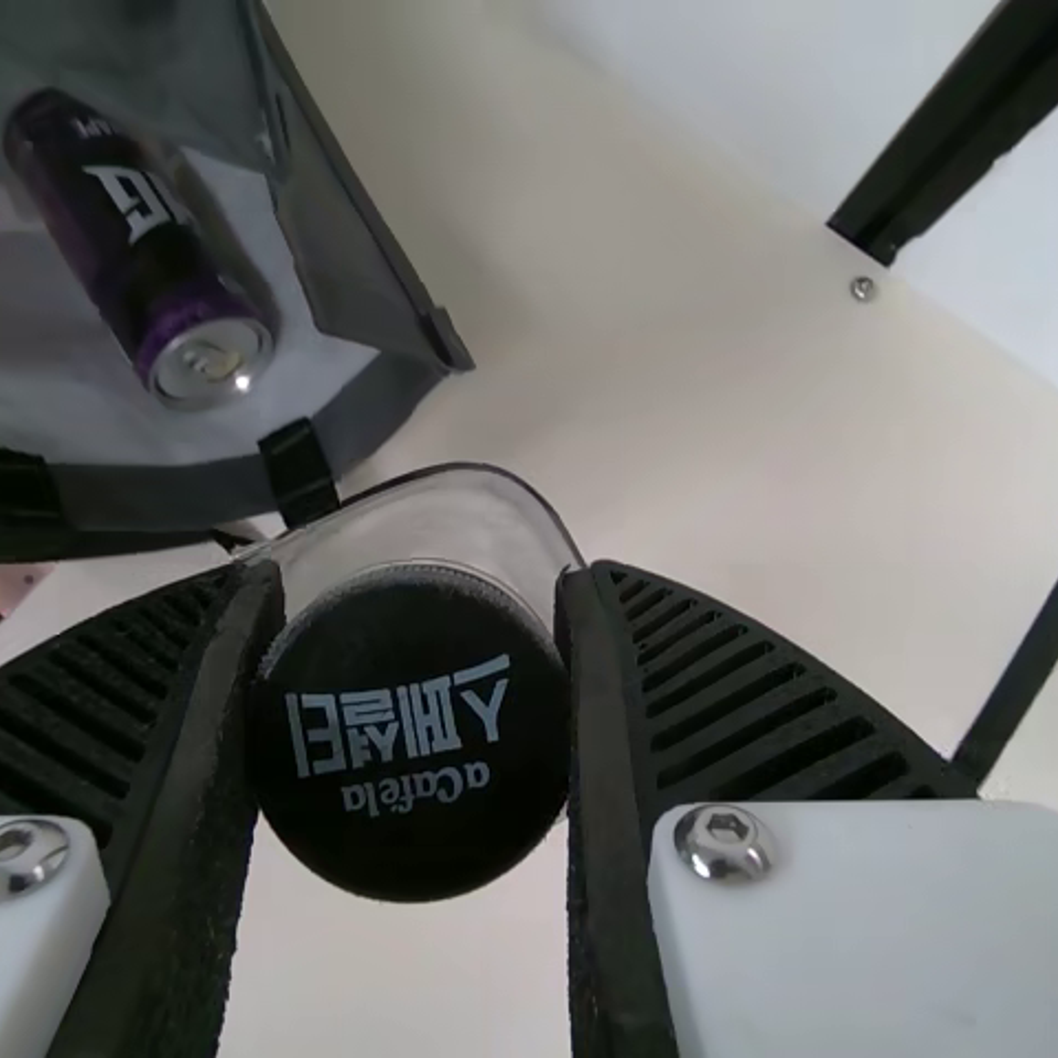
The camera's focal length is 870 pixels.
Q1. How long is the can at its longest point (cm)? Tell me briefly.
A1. Looks like 16.1 centimeters.

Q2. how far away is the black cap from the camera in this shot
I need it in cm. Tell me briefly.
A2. It's about 9.8 centimeters away.

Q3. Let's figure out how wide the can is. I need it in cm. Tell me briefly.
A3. Around 5.3 centimeters across.

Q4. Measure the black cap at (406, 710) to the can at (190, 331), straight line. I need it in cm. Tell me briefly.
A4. approx 27.4 centimeters

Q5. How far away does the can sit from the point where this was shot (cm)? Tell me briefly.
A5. It's 33.3 centimeters away.

